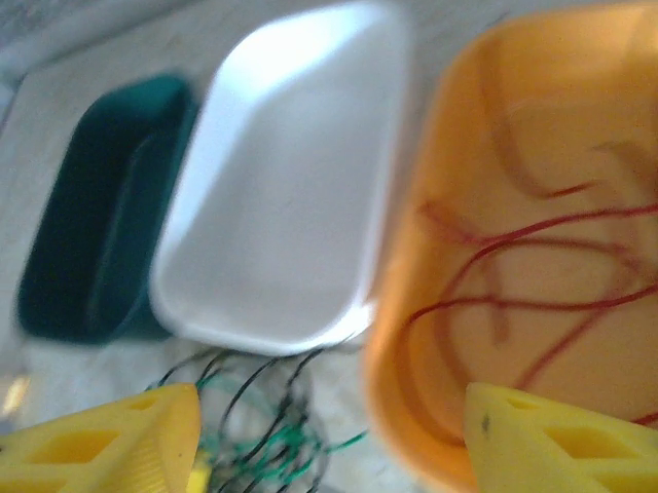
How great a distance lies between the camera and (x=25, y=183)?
1.808 ft

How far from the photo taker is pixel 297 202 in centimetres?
32.6

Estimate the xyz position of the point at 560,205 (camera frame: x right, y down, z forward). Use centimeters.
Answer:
(13.7, -2.7, 23.8)

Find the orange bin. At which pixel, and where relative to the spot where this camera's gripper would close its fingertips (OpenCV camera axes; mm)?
(403,309), offset (41, -3, 132)

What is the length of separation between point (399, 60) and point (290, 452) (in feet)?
0.855

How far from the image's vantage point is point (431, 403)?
0.225 meters

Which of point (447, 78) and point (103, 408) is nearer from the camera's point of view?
point (103, 408)

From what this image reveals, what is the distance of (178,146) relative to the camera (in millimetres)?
314

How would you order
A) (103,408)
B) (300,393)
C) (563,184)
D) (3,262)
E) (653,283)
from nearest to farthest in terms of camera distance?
(103,408) → (653,283) → (563,184) → (300,393) → (3,262)

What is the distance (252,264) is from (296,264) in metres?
0.041

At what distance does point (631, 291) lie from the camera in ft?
0.688

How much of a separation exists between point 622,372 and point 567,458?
0.596 ft

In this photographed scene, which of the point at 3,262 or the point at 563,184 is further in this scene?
the point at 3,262

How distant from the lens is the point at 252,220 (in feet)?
1.117

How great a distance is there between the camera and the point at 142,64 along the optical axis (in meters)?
0.512

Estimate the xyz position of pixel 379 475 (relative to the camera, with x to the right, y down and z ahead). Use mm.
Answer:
(30, 133, 238)

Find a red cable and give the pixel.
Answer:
(535, 241)

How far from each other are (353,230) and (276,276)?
7.0 centimetres

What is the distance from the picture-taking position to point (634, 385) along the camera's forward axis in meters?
0.197
